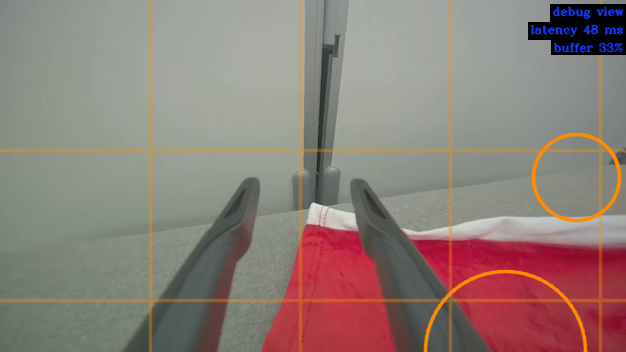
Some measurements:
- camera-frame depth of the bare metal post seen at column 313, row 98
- 16.7 in
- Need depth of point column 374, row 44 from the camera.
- 15.5 in
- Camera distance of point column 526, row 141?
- 22.3 in
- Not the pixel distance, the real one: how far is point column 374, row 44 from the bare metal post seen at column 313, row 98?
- 5.3 in
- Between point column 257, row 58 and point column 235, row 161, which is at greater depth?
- point column 235, row 161
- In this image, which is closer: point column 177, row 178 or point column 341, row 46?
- point column 341, row 46
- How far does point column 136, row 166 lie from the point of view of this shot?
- 16.9 in
